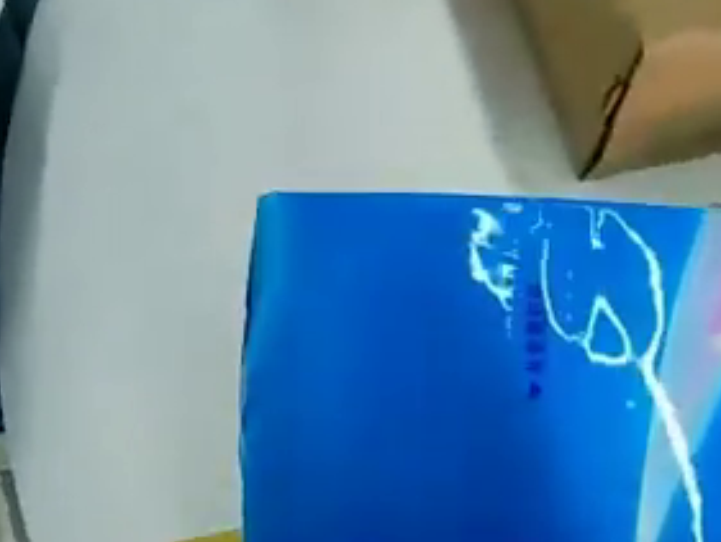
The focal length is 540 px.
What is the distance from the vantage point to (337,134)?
8.51 inches

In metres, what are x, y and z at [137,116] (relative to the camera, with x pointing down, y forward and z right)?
(-0.073, 0.239, -0.111)

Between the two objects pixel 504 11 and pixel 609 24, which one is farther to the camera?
pixel 504 11

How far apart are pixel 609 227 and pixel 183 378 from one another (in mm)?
182

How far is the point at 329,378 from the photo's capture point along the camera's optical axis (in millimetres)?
66

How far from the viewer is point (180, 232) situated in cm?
21.9

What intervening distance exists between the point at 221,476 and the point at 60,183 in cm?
16.2

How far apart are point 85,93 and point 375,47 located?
156 mm

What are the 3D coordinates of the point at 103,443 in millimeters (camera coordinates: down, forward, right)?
(69, 205, -114)

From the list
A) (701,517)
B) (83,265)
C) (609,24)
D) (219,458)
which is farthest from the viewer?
(83,265)

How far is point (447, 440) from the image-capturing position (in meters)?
0.061

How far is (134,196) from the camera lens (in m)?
0.228

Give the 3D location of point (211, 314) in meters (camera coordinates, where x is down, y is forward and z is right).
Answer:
(0.016, 0.208, -0.059)

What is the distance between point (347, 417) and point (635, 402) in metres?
0.035

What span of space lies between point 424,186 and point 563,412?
0.154 m

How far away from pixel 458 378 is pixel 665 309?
0.027 meters

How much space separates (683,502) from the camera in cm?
5.2

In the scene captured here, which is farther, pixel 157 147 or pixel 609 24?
pixel 157 147

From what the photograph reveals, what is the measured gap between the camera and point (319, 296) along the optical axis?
0.225ft

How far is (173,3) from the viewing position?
25.5 centimetres

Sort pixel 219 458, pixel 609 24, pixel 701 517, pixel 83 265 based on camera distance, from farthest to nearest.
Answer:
pixel 83 265 → pixel 219 458 → pixel 609 24 → pixel 701 517

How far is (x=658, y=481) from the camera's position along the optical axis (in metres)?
0.054

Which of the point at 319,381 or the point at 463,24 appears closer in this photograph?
the point at 319,381
